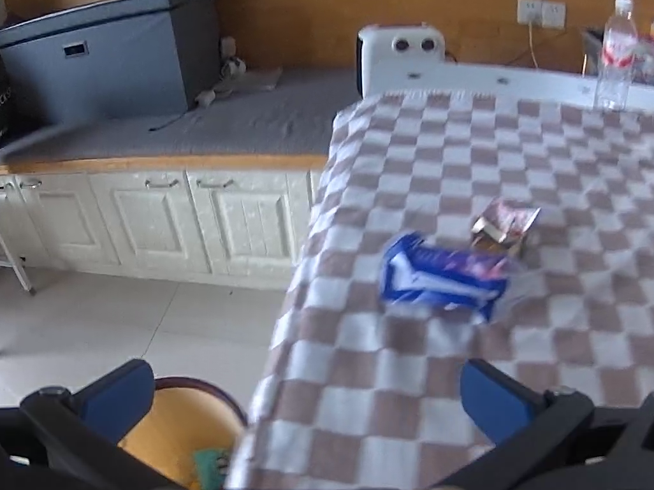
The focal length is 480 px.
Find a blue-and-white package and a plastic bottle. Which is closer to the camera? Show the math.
Blue-and-white package: pixel (426, 274), depth ≈ 38.6 cm
Plastic bottle: pixel (621, 32), depth ≈ 59.5 cm
Comparison: 38.6 < 59.5
Closer to the camera: blue-and-white package
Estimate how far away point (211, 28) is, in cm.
143.1
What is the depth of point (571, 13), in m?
1.247
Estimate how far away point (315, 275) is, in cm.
45.3
